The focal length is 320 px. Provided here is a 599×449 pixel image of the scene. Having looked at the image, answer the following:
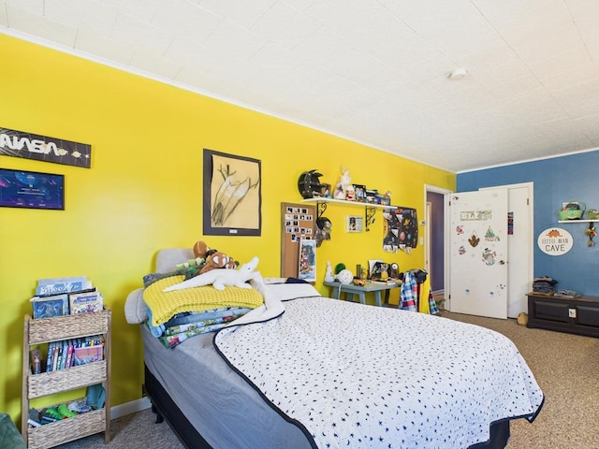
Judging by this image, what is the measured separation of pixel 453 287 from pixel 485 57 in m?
3.94

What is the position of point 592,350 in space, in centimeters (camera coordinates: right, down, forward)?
(308, 132, 337)

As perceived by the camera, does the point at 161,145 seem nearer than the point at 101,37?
No

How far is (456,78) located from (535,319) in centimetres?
360

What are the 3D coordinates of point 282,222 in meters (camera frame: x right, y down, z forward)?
(-0.17, -0.02, 3.06)

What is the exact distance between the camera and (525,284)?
467 cm

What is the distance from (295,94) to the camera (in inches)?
103

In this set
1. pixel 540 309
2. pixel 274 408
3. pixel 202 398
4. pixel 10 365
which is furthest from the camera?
pixel 540 309

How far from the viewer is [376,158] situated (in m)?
4.11

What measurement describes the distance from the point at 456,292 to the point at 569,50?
3.90 m

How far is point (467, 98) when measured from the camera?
2682 millimetres

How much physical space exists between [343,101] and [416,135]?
1.28 m

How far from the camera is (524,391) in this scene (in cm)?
148

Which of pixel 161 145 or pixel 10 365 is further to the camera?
pixel 161 145

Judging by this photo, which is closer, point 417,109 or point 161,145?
point 161,145

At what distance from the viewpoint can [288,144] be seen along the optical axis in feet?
10.3

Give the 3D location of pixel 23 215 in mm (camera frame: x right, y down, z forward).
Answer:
(-1587, -51, 1843)

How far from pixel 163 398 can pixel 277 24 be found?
2.15m

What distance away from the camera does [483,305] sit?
15.9 ft

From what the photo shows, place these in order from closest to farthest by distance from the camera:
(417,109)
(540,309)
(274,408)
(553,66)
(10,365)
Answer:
(274,408), (10,365), (553,66), (417,109), (540,309)

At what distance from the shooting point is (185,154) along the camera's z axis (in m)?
2.46

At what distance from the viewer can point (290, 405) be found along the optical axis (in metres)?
0.90

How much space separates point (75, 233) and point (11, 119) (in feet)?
2.36
